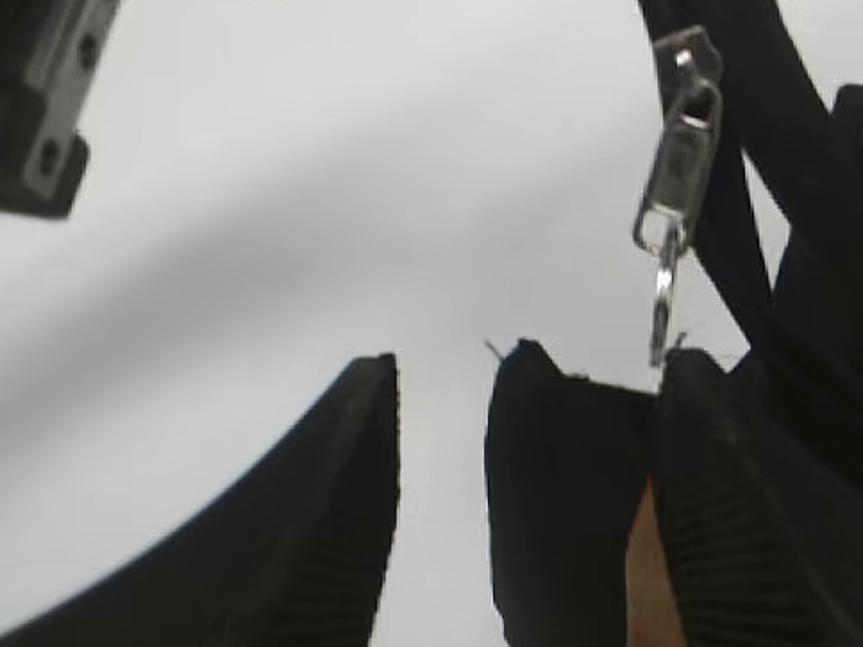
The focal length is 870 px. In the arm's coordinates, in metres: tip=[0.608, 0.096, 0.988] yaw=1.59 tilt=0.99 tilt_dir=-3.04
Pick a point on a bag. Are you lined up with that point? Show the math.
Bag: at (561, 528)
Going straight down, the gripper lands at: (565, 540)
Offset right in the image ≈ 0.000 m
Offset up in the image ≈ 0.003 m
Image right, in the arm's axes = (cos(yaw), sin(yaw)) = (cos(1.59), sin(1.59)) = (-0.019, 1.000)
Image up, in the arm's axes = (-sin(yaw), cos(yaw)) = (-1.000, -0.019)
Move = offset right · image right + offset up · image up = 0.000 · (-0.019, 1.000) + 0.003 · (-1.000, -0.019) = (-0.003, 0.000) m
Goal = tip + move = (0.608, 0.096) + (-0.003, 0.000) = (0.605, 0.096) m
Length of the move = √((-0.003)² + 0.000²) = 0.003 m
Lined up (within 0.02 m)? 0.003 < 0.02, so yes
